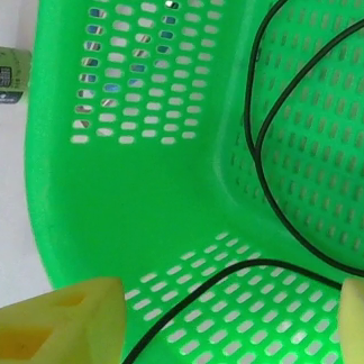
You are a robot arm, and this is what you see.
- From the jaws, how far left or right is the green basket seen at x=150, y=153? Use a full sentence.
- Measured sideways from the fingers, the position of the green basket seen at x=150, y=153 is 1.7 inches left.
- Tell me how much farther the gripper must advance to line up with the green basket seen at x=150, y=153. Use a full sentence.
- The approach-axis offset between the TCP and the green basket seen at x=150, y=153 is 5.2 inches.
